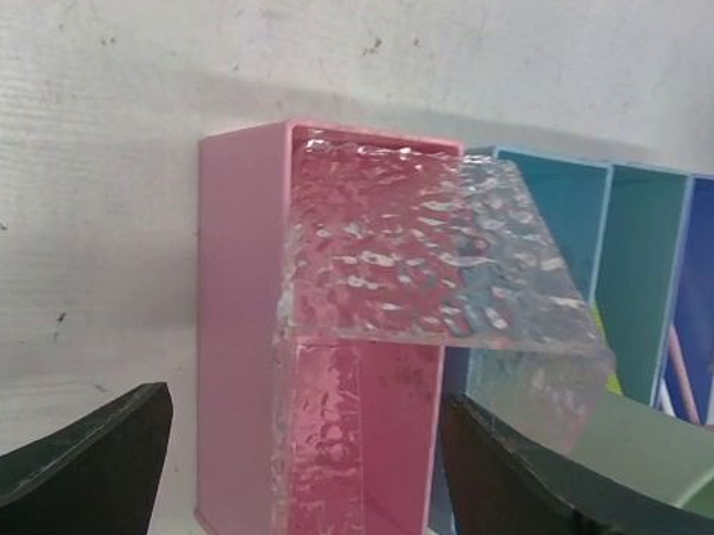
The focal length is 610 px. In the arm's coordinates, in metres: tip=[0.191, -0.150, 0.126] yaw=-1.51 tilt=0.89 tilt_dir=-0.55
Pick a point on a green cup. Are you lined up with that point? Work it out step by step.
Green cup: at (668, 459)
Spot straight below the gripper: (150, 329)
Error right in the image ≈ 0.120 m
Error up in the image ≈ -0.032 m
Image right, in the arm's axes = (cos(yaw), sin(yaw)) = (cos(-1.51), sin(-1.51)) = (0.061, -0.998)
Image up, in the arm's axes = (-sin(yaw), cos(yaw)) = (0.998, 0.061)
Move = error right × image right + error up × image up = 0.120 × (0.061, -0.998) + (-0.032) × (0.998, 0.061) = (-0.025, -0.122) m
New position = tip + move = (0.191, -0.150) + (-0.025, -0.122) = (0.166, -0.272) m
Distance to move = √((-0.025)² + (-0.122)²) = 0.125 m
Lined up (within 0.02 m)? 0.125 ≥ 0.02, so no
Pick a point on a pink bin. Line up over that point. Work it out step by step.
Pink bin: at (276, 531)
Spot straight below the gripper: (150, 329)
Error right in the image ≈ 0.019 m
Error up in the image ≈ -0.063 m
Image right, in the arm's axes = (cos(yaw), sin(yaw)) = (cos(-1.51), sin(-1.51)) = (0.061, -0.998)
Image up, in the arm's axes = (-sin(yaw), cos(yaw)) = (0.998, 0.061)
Move = error right × image right + error up × image up = 0.019 × (0.061, -0.998) + (-0.063) × (0.998, 0.061) = (-0.062, -0.023) m
New position = tip + move = (0.191, -0.150) + (-0.062, -0.023) = (0.129, -0.173) m
Distance to move = √((-0.062)² + (-0.023)²) = 0.066 m
Already lined up (within 0.02 m)? 0.066 ≥ 0.02, so no
